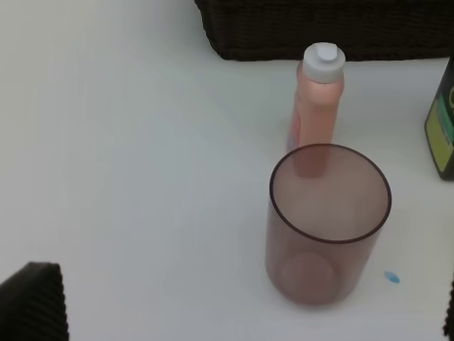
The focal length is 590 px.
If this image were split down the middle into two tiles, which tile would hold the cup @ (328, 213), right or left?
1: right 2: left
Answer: 1
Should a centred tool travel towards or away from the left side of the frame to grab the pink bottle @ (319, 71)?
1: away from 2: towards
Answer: 1
